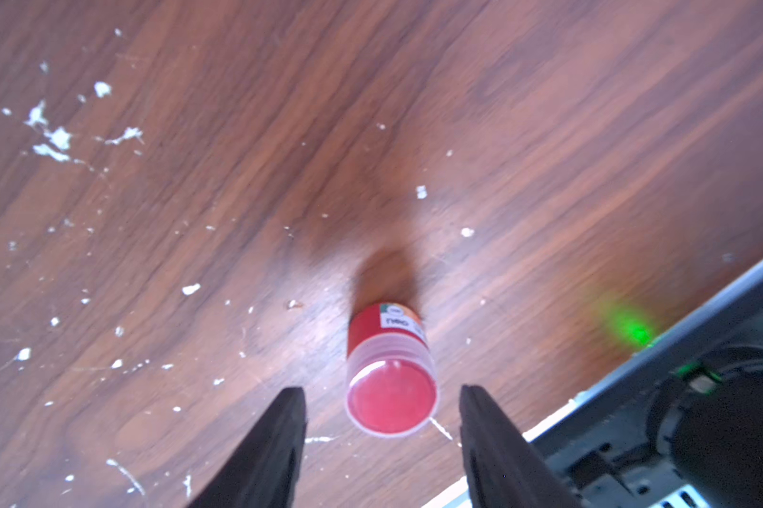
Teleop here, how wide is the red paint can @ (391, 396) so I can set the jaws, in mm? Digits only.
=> 31
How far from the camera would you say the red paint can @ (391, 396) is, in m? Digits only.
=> 0.110
